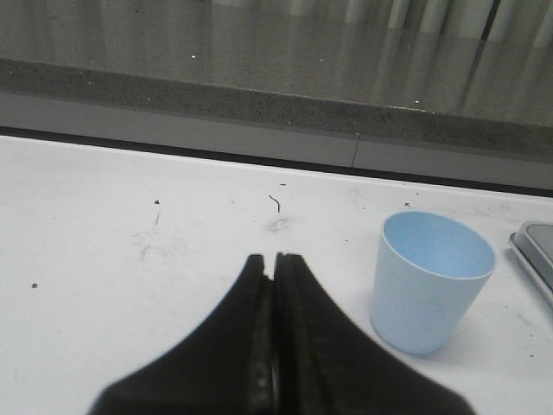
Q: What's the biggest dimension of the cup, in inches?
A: ~4.0 inches
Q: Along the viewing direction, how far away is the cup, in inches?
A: ~10.4 inches
